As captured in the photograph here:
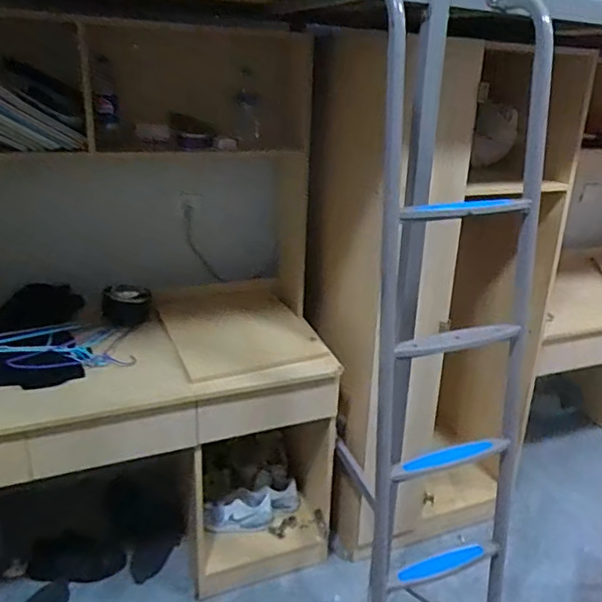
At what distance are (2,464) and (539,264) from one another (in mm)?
1524

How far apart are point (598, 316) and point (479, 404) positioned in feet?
2.454

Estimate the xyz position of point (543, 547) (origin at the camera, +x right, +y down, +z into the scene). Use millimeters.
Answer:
(803, 808, 1862)

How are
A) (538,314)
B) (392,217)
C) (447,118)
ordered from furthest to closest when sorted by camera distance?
(538,314)
(447,118)
(392,217)

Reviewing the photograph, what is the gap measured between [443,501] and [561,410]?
892 millimetres

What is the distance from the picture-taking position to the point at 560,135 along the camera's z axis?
1510mm

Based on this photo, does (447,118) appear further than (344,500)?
No

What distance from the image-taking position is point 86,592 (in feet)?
5.799

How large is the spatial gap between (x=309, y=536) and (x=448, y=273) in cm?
94.6

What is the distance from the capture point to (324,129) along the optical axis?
1.625 meters

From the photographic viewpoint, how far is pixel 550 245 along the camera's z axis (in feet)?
5.415

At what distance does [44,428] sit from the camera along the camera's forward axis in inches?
55.87

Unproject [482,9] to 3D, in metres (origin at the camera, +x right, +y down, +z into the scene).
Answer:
(0.359, -0.577, 1.053)

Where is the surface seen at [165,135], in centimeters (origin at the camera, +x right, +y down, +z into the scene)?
(-41.2, -50.9, 173.8)

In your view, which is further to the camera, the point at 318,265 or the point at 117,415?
the point at 318,265

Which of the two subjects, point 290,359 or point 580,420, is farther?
point 580,420

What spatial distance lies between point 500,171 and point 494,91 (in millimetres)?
271

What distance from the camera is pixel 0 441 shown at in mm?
1363

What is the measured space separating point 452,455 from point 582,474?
1.003 metres

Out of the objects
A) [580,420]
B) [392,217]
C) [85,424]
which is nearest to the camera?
[392,217]

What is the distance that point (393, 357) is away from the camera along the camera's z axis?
106.1cm

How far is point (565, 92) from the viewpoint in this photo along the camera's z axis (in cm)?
146.1

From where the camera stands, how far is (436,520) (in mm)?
1988
